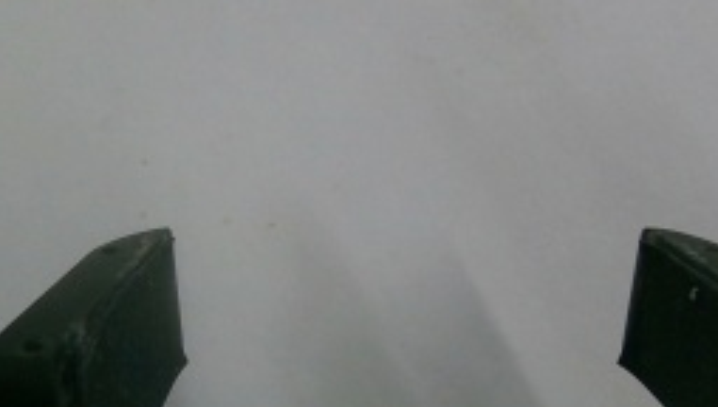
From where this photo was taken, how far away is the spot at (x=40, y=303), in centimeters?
Estimated at 7.3cm.
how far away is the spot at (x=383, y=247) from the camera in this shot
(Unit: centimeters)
14.2cm.
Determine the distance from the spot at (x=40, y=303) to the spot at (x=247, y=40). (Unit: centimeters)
~10.5cm
